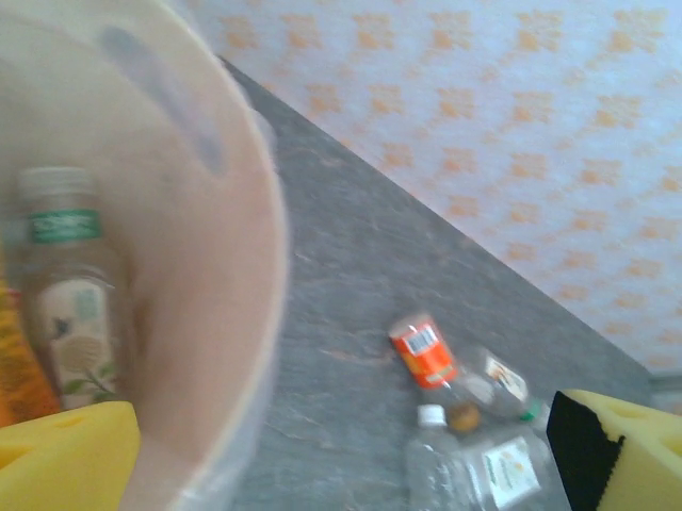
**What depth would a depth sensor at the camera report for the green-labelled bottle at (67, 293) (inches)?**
Around 9.9 inches.

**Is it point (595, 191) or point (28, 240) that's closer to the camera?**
Point (28, 240).

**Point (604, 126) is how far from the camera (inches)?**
Around 20.5 inches.

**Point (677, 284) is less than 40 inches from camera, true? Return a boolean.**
True

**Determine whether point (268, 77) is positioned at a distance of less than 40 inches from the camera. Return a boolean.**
True

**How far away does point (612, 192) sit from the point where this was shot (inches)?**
Around 23.1 inches.

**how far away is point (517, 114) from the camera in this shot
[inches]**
Around 21.4 inches.

